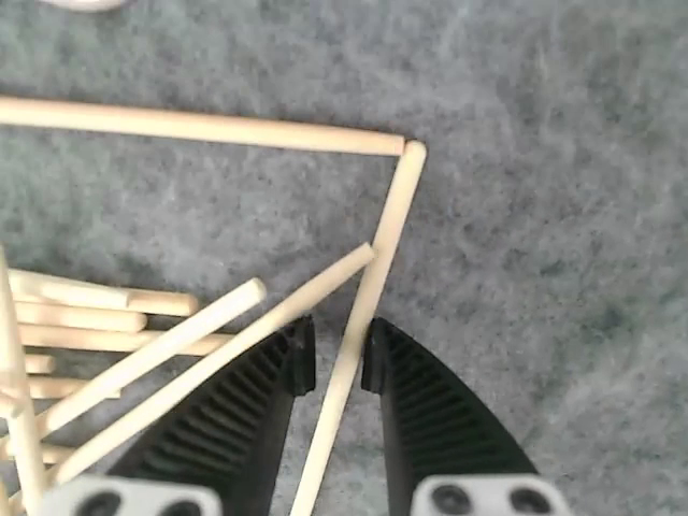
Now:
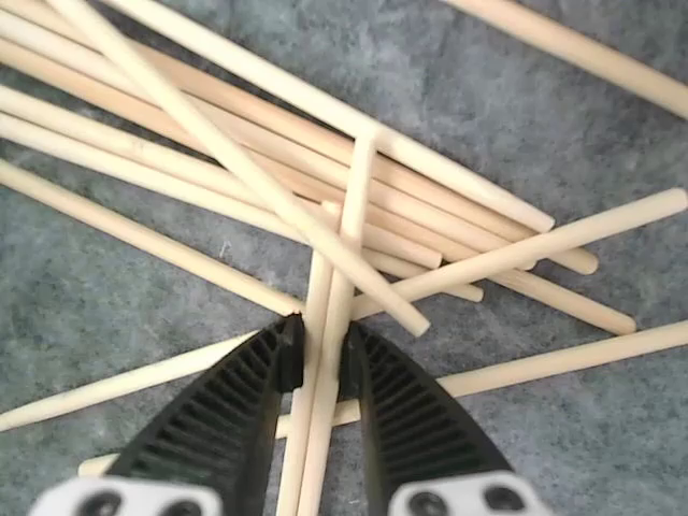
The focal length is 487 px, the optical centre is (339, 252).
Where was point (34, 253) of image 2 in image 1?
out of view
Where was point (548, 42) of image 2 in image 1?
[29, 117]
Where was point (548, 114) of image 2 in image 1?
[79, 176]
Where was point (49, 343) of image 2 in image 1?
out of view
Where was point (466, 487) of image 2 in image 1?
on the gripper
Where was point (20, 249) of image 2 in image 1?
out of view
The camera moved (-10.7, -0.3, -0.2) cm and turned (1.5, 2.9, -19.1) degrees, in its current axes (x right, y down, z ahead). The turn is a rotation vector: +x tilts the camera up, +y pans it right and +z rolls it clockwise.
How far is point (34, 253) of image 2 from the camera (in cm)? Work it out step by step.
In image 1: out of view, so can't triangulate
Depth by eye ≈ 13.1 cm
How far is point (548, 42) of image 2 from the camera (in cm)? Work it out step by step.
In image 1: (29, 117)
Lens distortion: small
Corrected for the turn = (29, 117) rotated by (-1.5, -2.9, 19.1) degrees = (58, 27)
Parallax in x = 58 - 548 = -490 px
Pixels from centre = 58 - 339 = -281 px
Depth = (focal length · move right - pixels from centre · move ahead) / parallax = (487 · (-10.7) - (-281) · (-0.2)) / (-490) = (-5210.9 - 56.2) / (-490) = -5267.1 / (-490) = 10.7 cm
